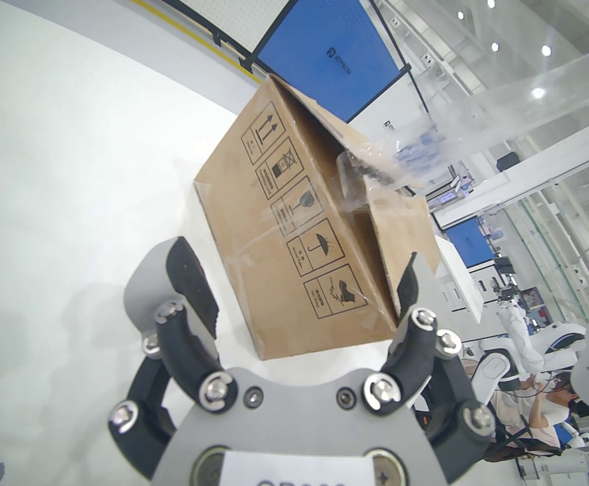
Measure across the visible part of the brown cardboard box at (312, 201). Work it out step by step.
Actual size ≈ 23.1 cm
Edges: (266, 79), (365, 342)
Size in pixels = √((365 − 266)² + (342 − 79)²) = 281 px
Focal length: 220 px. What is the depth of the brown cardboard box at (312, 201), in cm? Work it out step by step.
Depth = focal length × actual size / size in pixels = 220 × 23.1 / 281 = 18.1 cm
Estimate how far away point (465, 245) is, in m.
5.44
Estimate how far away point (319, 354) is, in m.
0.30
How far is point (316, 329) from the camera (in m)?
0.19
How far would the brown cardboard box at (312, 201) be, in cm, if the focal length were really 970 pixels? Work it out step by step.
Depth = focal length × actual size / size in pixels = 970 × 23.1 / 281 = 79.7 cm
